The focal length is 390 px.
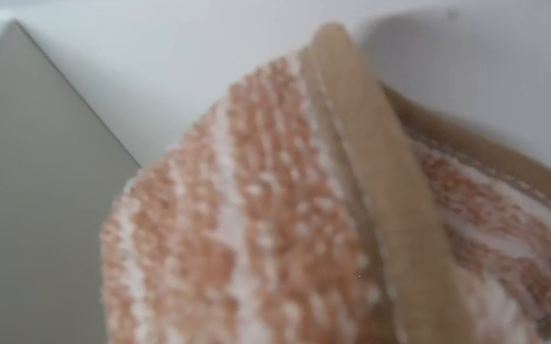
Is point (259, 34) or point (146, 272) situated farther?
point (259, 34)

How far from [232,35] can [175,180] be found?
53 millimetres

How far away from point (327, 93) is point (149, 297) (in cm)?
4.4

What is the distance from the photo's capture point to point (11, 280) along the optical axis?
0.104 metres

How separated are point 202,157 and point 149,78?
62mm

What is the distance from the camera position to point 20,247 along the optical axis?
0.353ft

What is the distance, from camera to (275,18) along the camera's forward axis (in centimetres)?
10.9

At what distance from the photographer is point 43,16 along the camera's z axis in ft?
0.391

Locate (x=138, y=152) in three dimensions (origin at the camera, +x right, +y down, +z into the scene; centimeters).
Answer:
(-4.6, -0.5, 15.1)

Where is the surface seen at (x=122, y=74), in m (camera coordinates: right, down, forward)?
(-0.042, -0.025, 0.129)

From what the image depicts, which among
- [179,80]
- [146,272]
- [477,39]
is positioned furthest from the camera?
[179,80]

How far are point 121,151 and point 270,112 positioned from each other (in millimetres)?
91

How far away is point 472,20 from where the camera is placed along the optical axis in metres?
0.099

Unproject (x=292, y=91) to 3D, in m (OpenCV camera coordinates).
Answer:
(0.004, -0.013, 0.076)

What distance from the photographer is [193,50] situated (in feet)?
0.390

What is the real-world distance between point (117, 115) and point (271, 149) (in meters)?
0.087

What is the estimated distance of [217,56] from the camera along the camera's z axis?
119 millimetres

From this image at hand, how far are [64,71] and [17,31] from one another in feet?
0.046

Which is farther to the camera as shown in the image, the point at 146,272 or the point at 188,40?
the point at 188,40

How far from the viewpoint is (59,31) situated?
12.1 cm

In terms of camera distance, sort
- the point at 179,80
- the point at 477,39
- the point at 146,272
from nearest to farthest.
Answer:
the point at 146,272, the point at 477,39, the point at 179,80

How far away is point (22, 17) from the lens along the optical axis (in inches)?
4.73
